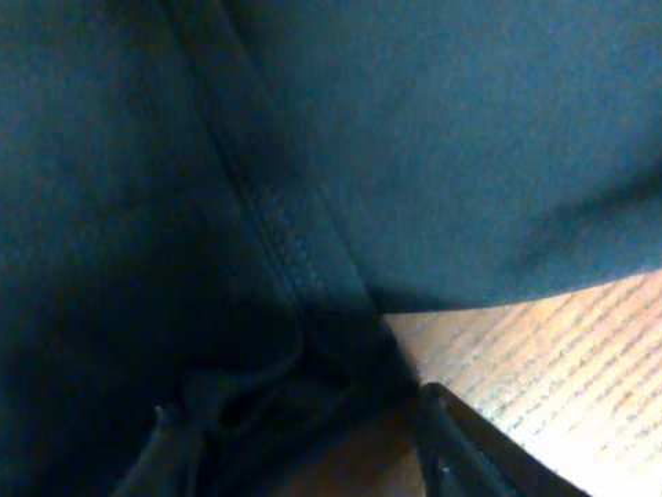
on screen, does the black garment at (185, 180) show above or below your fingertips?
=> Above
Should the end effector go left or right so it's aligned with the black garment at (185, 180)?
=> Left
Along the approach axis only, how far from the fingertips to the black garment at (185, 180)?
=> 1.7 cm
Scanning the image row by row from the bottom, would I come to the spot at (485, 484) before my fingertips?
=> Yes
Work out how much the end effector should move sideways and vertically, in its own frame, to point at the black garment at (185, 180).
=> 2.5 cm to the left, 4.5 cm up
